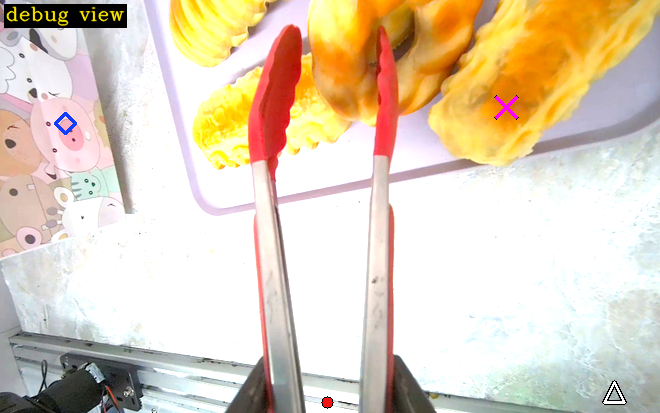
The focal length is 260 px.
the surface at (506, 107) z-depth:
14.9cm
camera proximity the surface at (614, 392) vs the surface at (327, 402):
the surface at (614, 392)
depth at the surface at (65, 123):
27.7cm
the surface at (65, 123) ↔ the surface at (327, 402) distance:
39.0cm
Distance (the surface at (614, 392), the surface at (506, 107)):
21.0cm
